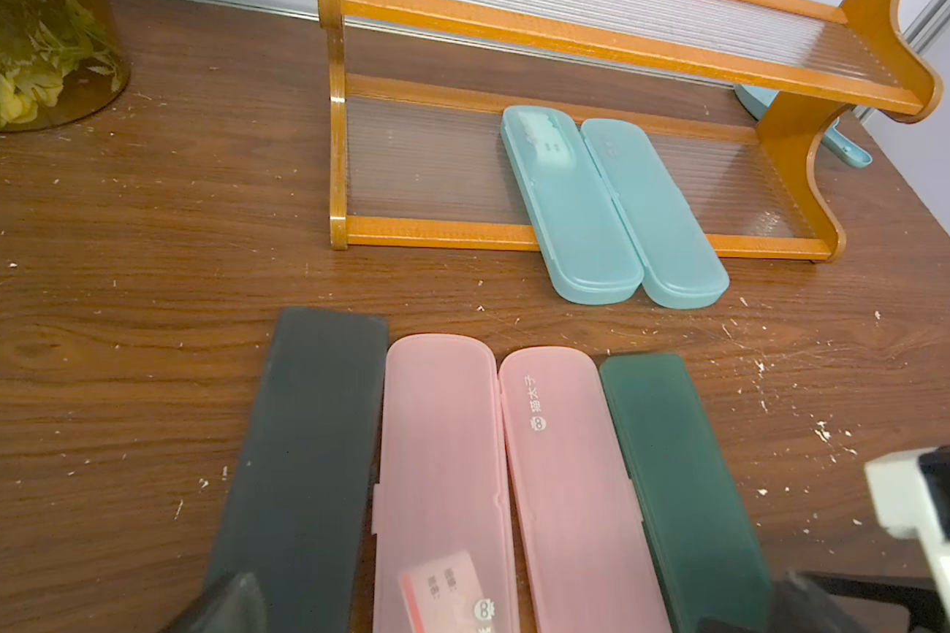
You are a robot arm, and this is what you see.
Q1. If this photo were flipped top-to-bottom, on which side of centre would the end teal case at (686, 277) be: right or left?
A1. Right

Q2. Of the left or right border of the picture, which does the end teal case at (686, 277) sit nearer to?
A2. Right

